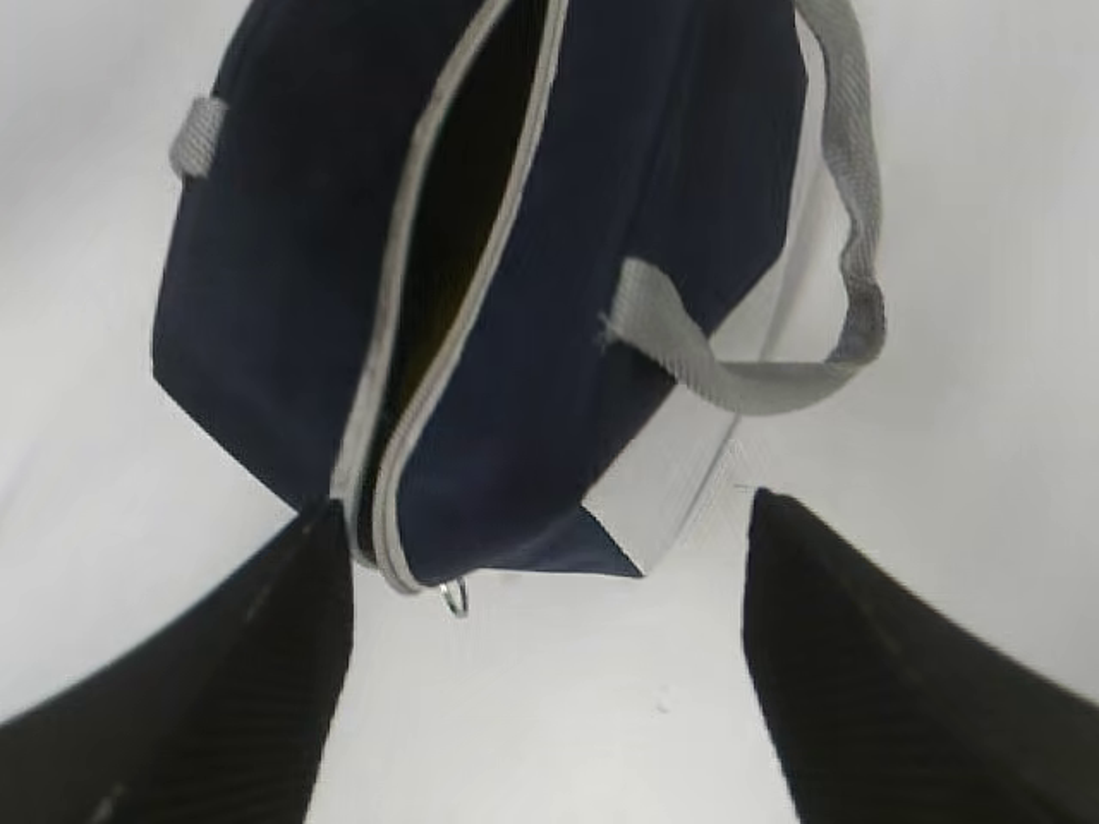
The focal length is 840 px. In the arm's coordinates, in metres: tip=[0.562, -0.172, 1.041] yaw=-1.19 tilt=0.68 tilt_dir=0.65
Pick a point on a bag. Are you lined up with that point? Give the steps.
Bag: at (600, 258)
Spot straight below the gripper: (656, 567)
Offset right in the image ≈ 0.005 m, after correcting for the viewing angle (in raw pixels, the point is left of the landing spot)
Offset up in the image ≈ 0.061 m
Image right, in the arm's axes = (cos(yaw), sin(yaw)) = (cos(-1.19), sin(-1.19)) = (0.372, -0.928)
Image up, in the arm's axes = (-sin(yaw), cos(yaw)) = (0.928, 0.372)
Move = offset right × image right + offset up × image up = 0.005 × (0.372, -0.928) + 0.061 × (0.928, 0.372) = (0.058, 0.018) m
New position = tip + move = (0.562, -0.172) + (0.058, 0.018) = (0.620, -0.154) m
Distance to move = √(0.058² + 0.018²) = 0.061 m
Lined up (within 0.02 m)? 0.061 ≥ 0.02, so no
